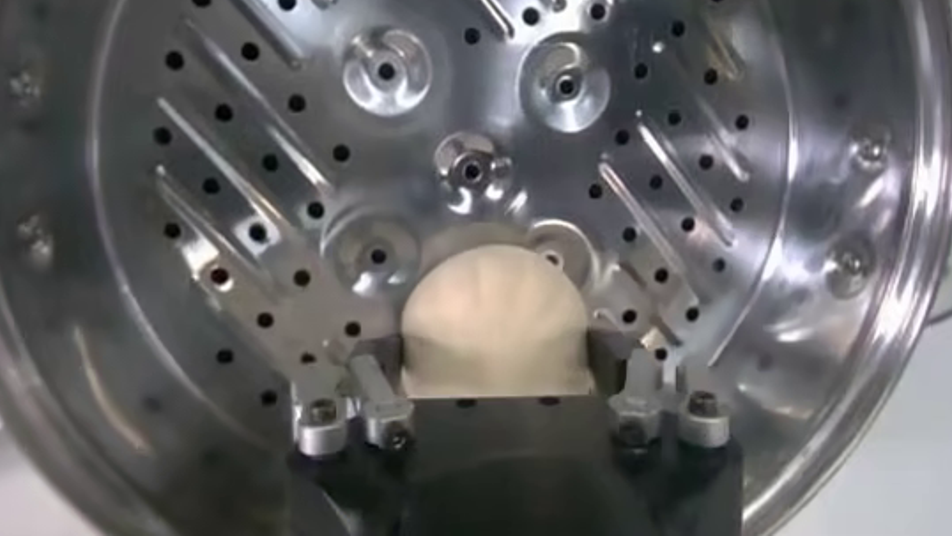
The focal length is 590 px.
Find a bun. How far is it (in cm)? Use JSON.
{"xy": [496, 317], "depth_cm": 22.5}
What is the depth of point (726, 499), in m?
0.137
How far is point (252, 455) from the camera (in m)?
0.222
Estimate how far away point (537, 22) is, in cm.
23.2
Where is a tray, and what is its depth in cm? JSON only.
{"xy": [443, 99], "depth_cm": 22.9}
